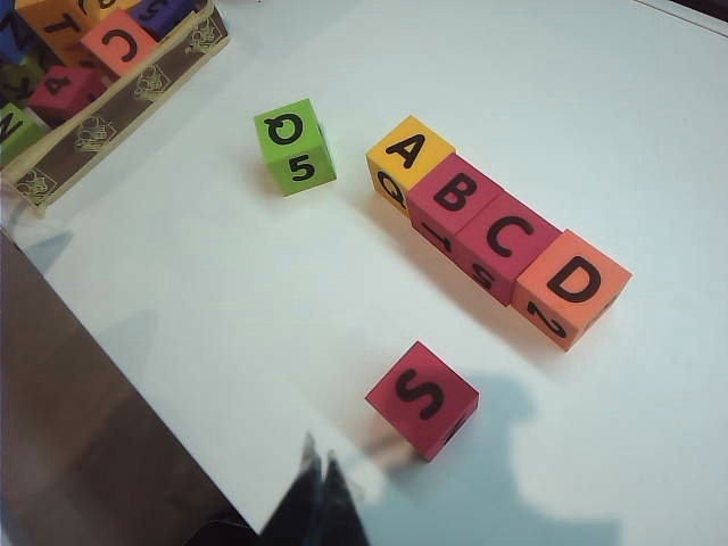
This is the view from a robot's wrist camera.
Next, the distance between the lime-green block at pixel (x=21, y=131) and the cube at pixel (x=570, y=284). No need to be exact. Tell me briefly. The lime-green block at pixel (x=21, y=131) and the cube at pixel (x=570, y=284) are 49 cm apart.
2 cm wide hole, the cube at pixel (x=570, y=284) pass or not
Write 1 for yes and 0 for no. 0
